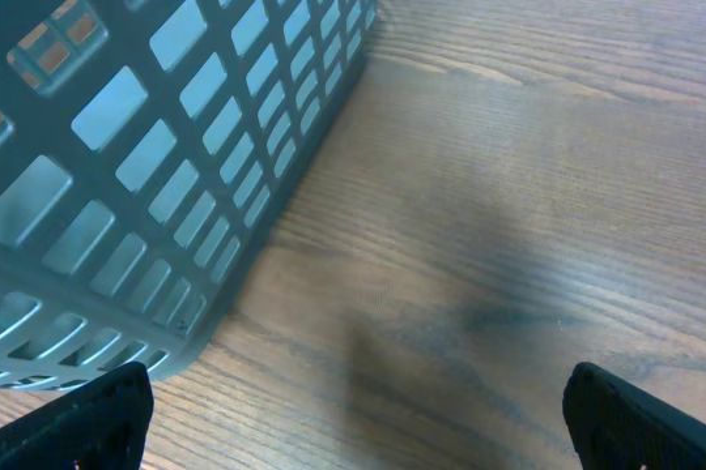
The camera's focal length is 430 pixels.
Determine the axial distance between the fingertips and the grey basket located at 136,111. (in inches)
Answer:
2.7
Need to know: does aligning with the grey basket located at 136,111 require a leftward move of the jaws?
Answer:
yes
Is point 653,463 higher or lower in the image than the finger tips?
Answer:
lower
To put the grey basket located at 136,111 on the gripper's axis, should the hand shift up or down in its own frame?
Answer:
up
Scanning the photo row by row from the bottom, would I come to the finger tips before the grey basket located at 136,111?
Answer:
yes
